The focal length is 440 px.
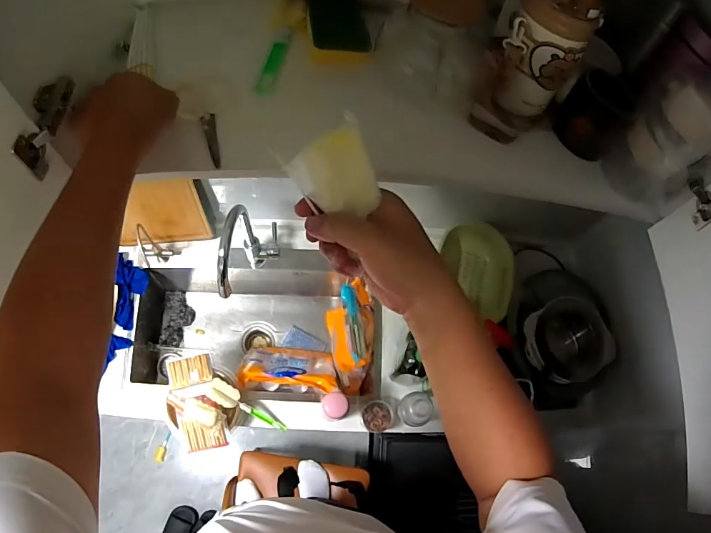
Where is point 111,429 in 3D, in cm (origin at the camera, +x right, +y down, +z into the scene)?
(-101.1, 66.1, 153.8)

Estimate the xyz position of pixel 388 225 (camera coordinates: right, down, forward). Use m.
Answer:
(0.028, -0.035, 0.370)

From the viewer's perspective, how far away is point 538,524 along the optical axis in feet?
0.987

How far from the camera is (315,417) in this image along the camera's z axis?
1.143 metres

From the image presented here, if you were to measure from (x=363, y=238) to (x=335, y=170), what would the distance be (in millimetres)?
59

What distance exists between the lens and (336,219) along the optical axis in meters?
0.358

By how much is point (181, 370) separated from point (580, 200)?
39.00 inches

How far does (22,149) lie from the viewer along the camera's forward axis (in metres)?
0.311

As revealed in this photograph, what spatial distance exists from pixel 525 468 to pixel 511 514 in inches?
2.37

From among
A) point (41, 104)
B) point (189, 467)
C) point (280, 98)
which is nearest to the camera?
point (41, 104)

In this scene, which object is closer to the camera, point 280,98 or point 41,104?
point 41,104

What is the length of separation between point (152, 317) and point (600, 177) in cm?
129.5

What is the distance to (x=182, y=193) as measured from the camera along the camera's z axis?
3.453 ft

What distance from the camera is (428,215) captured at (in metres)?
1.216

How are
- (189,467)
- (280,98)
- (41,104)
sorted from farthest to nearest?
(189,467), (280,98), (41,104)

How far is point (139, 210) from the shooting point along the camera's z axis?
1.036 metres

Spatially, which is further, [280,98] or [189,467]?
[189,467]

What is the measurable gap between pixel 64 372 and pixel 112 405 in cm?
98.7

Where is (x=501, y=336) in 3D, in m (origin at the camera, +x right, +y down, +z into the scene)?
(0.364, 0.162, 1.036)

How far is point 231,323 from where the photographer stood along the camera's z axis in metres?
1.423

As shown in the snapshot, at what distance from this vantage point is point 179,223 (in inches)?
46.16

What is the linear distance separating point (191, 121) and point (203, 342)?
42.08 inches
